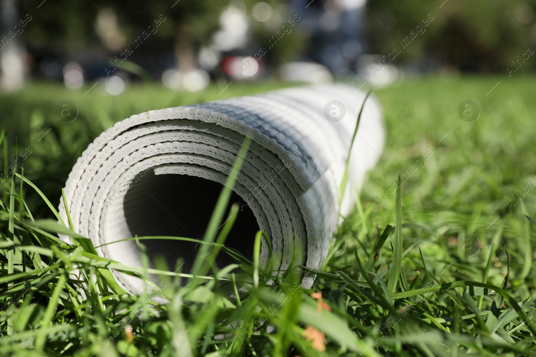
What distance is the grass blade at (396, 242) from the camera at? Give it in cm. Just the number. 25.2
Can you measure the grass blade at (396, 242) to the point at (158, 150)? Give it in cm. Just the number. 12.6
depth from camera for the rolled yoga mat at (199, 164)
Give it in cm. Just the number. 26.8
